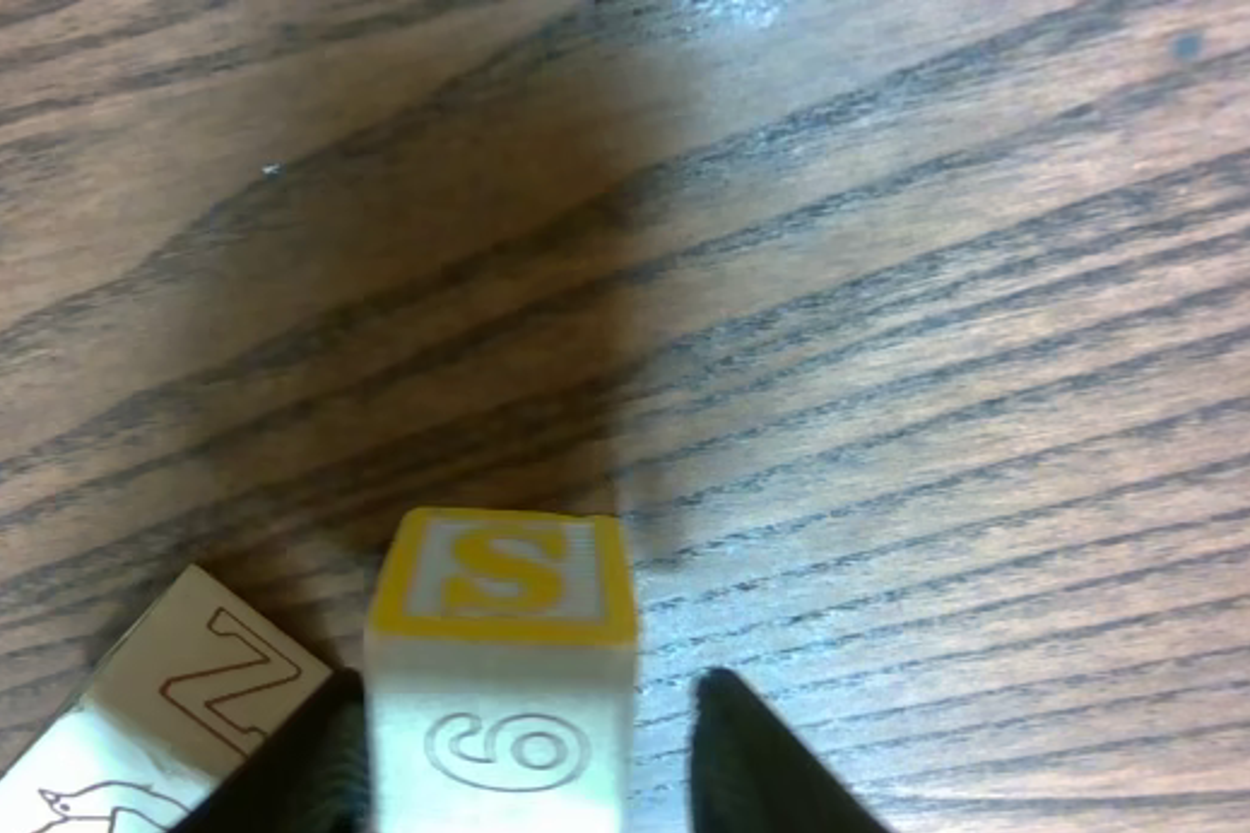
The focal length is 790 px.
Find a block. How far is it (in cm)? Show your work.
Position in the image: (499, 660)
Edges: (364, 675), (631, 688)
Span in pixels = √((631 - 364)² + (688 - 675)²) = 267 px
Actual span ≈ 2.7 cm
Distance from the camera = focal length × actual span / span in pixels = 790 × 2.7 / 267 = 8.0 cm
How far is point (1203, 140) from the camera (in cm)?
8.7
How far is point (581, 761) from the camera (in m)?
0.082
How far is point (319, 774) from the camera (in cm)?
7.3
